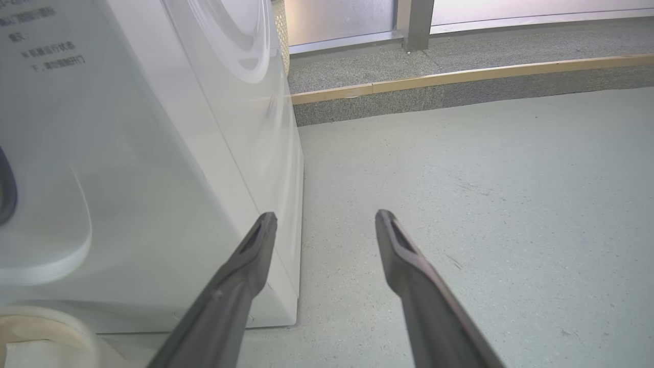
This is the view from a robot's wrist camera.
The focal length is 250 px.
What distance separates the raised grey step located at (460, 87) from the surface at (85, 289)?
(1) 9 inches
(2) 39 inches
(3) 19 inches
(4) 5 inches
2
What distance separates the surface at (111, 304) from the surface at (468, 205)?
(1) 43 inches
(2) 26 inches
2
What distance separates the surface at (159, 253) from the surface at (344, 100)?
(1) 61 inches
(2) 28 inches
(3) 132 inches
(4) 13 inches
2
